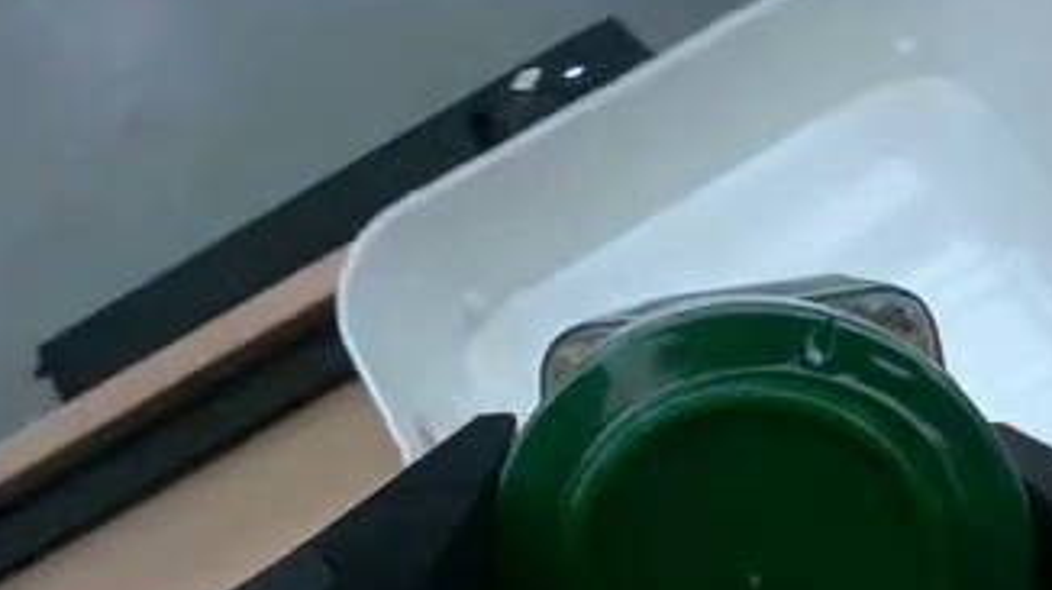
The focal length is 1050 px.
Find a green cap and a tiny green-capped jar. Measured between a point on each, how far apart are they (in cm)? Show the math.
Green cap: at (543, 572), depth ≈ 8.6 cm
Tiny green-capped jar: at (763, 569), depth ≈ 8.3 cm
Difference in the image plane ≈ 1.8 cm
Depth difference = 8.6 − 8.3 = 0.3 cm
Distance = √(difference in the image plane² + depth difference²) = √(1.8² + 0.3²) = 1.8 cm
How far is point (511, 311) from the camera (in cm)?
30.0
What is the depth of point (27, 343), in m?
1.211
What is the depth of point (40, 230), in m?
1.250
